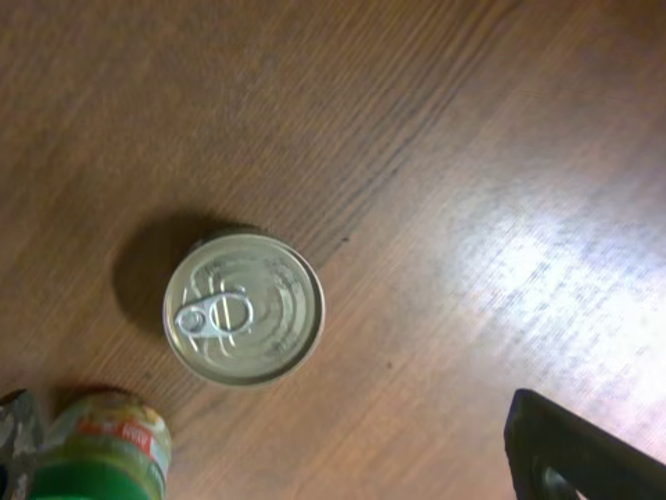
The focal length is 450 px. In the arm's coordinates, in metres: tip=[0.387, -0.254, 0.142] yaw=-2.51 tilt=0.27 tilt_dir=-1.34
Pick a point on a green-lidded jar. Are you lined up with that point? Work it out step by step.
Green-lidded jar: at (106, 457)
Spot straight below the gripper: (250, 276)
Error right in the image: about -0.065 m
Error up in the image: about -0.075 m
Image right, in the arm's axes = (cos(yaw), sin(yaw)) = (cos(-2.51), sin(-2.51)) = (-0.807, -0.590)
Image up, in the arm's axes = (-sin(yaw), cos(yaw)) = (0.590, -0.807)
Move = error right * image right + error up * image up = -0.065 * (-0.807, -0.590) + (-0.075) * (0.590, -0.807) = (0.008, 0.099) m
New position = tip + move = (0.387, -0.254) + (0.008, 0.099) = (0.395, -0.155) m
Length of the move = sqrt(0.008^2 + 0.099^2) = 0.099 m
Lined up (within 0.02 m)? 0.099 >= 0.02, so no
